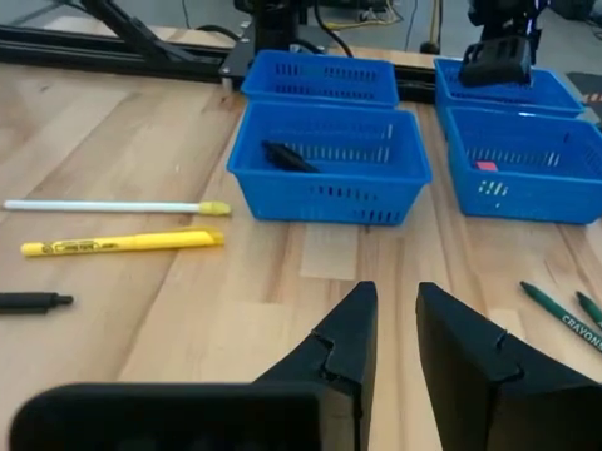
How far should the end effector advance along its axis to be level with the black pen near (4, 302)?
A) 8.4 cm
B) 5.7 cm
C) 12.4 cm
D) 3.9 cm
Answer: C
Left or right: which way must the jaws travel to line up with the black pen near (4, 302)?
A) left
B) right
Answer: A
